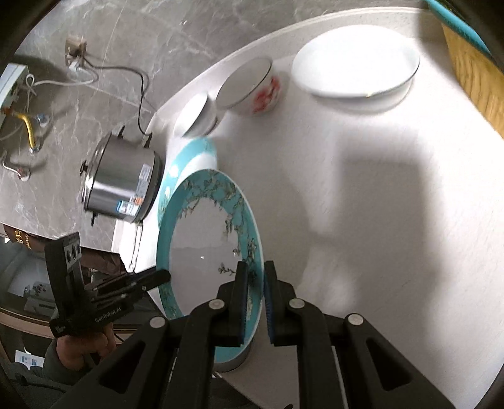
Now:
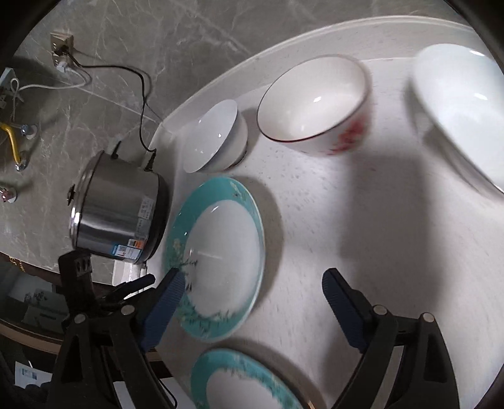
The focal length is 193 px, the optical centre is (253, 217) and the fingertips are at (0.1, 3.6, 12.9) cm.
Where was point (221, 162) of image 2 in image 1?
[197, 130]
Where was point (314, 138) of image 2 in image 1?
[241, 102]
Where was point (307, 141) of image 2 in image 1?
[239, 105]
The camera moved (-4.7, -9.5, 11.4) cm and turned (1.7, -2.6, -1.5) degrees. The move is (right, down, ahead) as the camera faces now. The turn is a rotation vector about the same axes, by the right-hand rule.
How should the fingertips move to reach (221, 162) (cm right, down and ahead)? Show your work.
Match in image 1: (197, 130)
Lens distortion: too large to triangulate
Depth ~ 22.7 cm
Right of the camera ~ -3.9 cm
Down from the camera ~ -6.8 cm
From the fingertips = (right, down, depth) - fingertips = (-3.9, -6.8, 22.7) - (0.1, 3.6, 12.9) = (-4.0, -10.4, 9.8) cm
Would closing now pinch that exact spot? no
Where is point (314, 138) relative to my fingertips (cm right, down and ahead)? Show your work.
Match in image 1: (241, 102)
Lens distortion: too large to triangulate
Depth ~ 11.9 cm
Right of the camera ~ 4.2 cm
Down from the camera ~ -5.4 cm
From the fingertips = (right, down, depth) - fingertips = (4.2, -5.4, 11.9) - (0.1, 3.6, 12.9) = (4.1, -9.0, -1.0) cm
Would closing now pinch that exact spot? no
